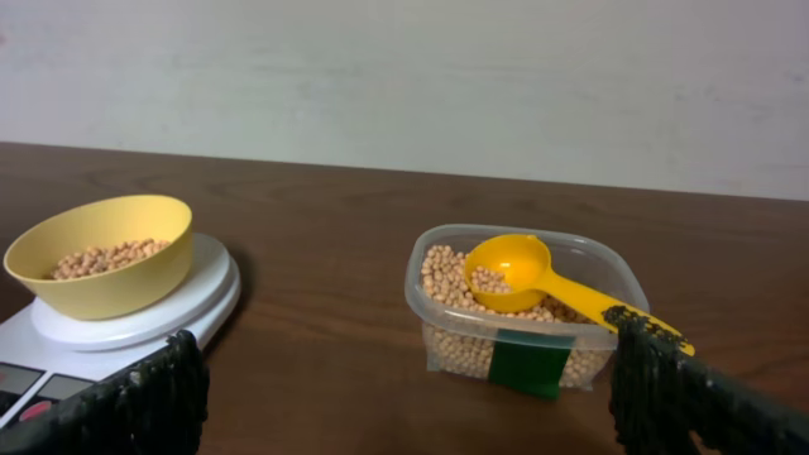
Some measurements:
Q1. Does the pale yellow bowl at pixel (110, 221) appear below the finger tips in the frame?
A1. No.

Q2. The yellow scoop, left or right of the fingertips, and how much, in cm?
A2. Roughly 8.9 cm to the right for the yellow scoop.

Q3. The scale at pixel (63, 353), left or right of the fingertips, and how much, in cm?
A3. Roughly 23.3 cm to the left for the scale.

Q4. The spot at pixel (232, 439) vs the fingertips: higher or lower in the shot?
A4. The spot at pixel (232, 439) is lower in the shot.

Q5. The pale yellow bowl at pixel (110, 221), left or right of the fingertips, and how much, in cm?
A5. Roughly 24.5 cm to the left for the pale yellow bowl.

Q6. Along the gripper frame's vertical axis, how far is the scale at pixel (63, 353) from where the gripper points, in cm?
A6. For the arm to point straight at the scale at pixel (63, 353), its up/down shift in the gripper's frame is 12.5 cm down.

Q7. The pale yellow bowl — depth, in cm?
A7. Its depth is about 34.1 cm.

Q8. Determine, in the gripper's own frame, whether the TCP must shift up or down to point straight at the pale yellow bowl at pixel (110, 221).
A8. To aim directly at the pale yellow bowl at pixel (110, 221), the end effector must shift, in its own frame, down.

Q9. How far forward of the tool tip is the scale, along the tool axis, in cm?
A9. The scale: 14.4 cm.

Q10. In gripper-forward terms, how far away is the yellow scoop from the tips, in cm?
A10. Approximately 21.4 cm.

